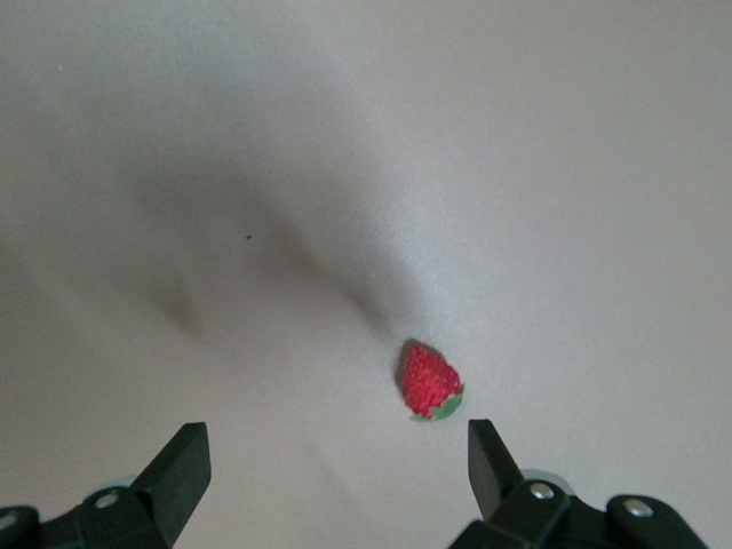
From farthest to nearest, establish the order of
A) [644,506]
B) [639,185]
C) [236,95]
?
[639,185], [236,95], [644,506]

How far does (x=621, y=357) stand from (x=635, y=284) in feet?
0.136

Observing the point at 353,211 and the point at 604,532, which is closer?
the point at 604,532

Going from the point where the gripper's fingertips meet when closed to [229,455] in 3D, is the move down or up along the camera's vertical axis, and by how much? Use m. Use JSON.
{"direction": "down", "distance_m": 0.034}

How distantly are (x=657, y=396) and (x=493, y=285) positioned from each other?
0.386 ft

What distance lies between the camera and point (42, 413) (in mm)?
219

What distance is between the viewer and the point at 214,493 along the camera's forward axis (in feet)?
0.761

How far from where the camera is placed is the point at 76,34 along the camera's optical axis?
0.653 feet

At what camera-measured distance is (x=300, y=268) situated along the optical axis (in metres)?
0.222

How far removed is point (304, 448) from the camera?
0.233 m

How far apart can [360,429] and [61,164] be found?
0.642 ft

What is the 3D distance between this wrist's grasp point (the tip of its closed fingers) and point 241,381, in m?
0.082

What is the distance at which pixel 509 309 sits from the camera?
0.771 ft

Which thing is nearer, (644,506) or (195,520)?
(644,506)

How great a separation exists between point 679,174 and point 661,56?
6.1 cm

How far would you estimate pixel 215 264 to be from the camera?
0.715ft

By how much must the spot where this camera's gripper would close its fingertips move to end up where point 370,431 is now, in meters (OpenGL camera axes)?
(0.011, -0.023, -0.071)

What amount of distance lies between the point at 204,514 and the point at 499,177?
23.5cm

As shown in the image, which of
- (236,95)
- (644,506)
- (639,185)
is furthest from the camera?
(639,185)

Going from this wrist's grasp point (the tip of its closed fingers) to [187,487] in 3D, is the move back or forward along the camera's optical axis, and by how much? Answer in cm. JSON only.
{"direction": "back", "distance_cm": 3.2}

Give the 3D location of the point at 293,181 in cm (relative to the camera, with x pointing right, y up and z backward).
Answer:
(-3.7, 4.6, -21.6)

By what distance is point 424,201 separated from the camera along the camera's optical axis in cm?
22.4

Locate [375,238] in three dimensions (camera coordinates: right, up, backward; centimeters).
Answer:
(0.3, 1.9, -22.4)

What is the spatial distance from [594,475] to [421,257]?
16.1cm

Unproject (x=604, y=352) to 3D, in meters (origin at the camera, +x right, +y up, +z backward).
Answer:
(0.130, -0.042, -0.243)

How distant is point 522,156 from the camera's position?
0.226m
